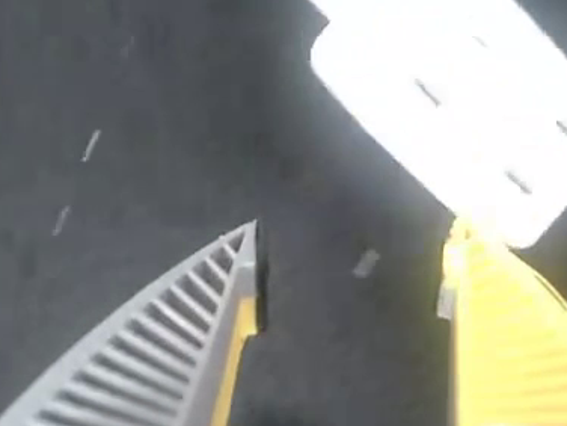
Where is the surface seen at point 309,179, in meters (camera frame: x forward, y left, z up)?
(0.138, -0.005, 0.007)

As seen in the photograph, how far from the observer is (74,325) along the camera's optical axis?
0.500 feet

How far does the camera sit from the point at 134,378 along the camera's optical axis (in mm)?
94

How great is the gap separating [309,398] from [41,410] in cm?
7.2

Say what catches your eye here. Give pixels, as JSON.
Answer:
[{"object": "white outlet socket", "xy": [465, 89]}]

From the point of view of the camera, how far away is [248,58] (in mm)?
134

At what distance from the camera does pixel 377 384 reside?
5.77 inches

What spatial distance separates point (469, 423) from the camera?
8.4 cm

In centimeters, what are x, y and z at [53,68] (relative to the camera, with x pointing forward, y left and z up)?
(13.9, 4.6, 2.9)

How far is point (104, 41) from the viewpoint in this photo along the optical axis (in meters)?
0.14

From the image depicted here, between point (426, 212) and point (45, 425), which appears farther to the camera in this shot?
point (426, 212)

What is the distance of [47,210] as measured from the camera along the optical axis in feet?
0.48

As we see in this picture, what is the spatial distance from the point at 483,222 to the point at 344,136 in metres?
0.03

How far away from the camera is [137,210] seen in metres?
0.14

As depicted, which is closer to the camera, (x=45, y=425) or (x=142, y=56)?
(x=45, y=425)

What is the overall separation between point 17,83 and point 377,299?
0.09 m

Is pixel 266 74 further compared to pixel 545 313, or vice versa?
pixel 266 74
